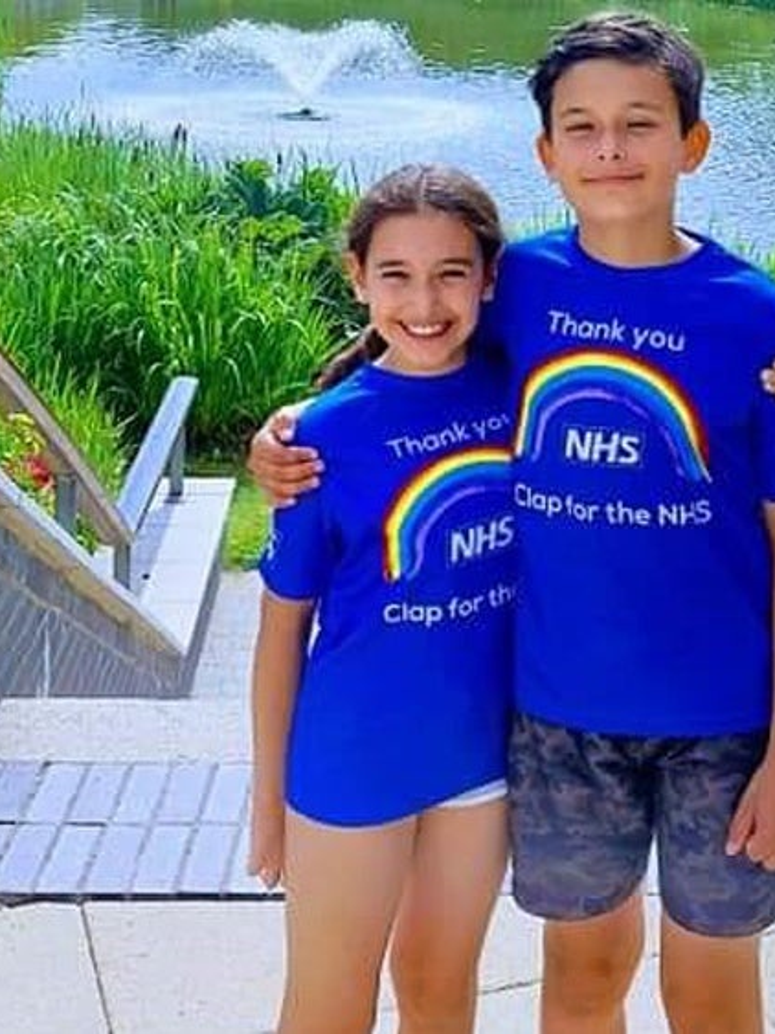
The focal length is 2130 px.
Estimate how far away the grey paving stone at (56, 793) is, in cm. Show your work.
Edge pixels: (69, 762), (42, 823)
True span: about 10.7 cm
Span in the image = sqrt((69 - 42)^2 + (823 - 762)^2) = 67 px
Depth = focal length * true span / span in the image = 2130 * 10.7 / 67 = 340.2 cm
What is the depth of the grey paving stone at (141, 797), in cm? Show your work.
Edge pixels: (154, 763), (131, 823)
True span: about 10.4 cm
Span in the image = sqrt((154 - 131)^2 + (823 - 763)^2) = 64 px
Depth = focal length * true span / span in the image = 2130 * 10.4 / 64 = 346.1 cm
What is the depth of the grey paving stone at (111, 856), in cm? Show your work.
Edge pixels: (126, 825), (103, 894)
True span: about 10.8 cm
Span in the image = sqrt((126 - 103)^2 + (894 - 825)^2) = 73 px
Depth = focal length * true span / span in the image = 2130 * 10.8 / 73 = 315.1 cm
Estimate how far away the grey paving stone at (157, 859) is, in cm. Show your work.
Edge pixels: (172, 825), (148, 893)
True span: about 10.8 cm
Span in the image = sqrt((172 - 148)^2 + (893 - 825)^2) = 72 px
Depth = focal length * true span / span in the image = 2130 * 10.8 / 72 = 319.5 cm
